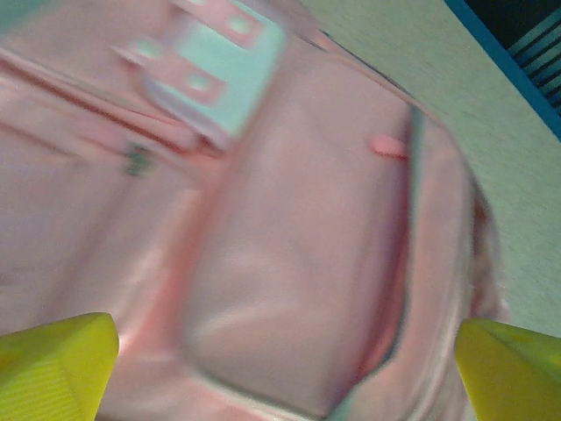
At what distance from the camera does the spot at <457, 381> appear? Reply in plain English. Roughly 216 mm from the viewpoint.
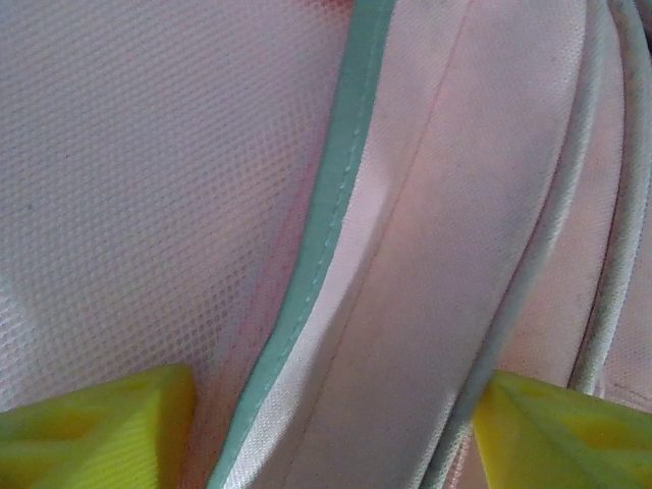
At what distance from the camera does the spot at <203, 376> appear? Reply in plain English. Roughly 85 mm from the viewpoint.
